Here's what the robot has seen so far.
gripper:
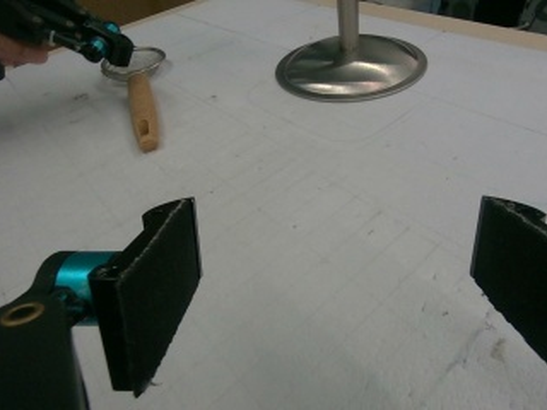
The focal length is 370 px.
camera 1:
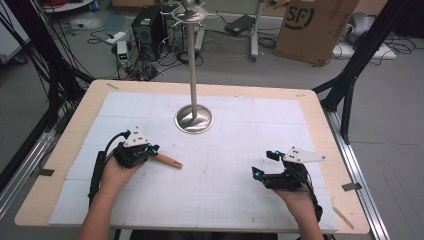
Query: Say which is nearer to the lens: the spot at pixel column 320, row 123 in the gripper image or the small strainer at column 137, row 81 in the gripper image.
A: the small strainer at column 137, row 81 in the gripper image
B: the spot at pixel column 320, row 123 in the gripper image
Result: B
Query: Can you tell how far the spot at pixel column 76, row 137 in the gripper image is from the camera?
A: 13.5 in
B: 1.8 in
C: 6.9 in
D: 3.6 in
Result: A
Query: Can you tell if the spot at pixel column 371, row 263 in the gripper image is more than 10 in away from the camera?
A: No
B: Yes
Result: A
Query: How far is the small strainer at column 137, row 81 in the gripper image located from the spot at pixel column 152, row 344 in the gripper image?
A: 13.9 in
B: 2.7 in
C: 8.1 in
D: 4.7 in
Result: A
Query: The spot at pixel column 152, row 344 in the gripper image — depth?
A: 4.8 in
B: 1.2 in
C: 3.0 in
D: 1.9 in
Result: C
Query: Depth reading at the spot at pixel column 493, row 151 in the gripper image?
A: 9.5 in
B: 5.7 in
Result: A
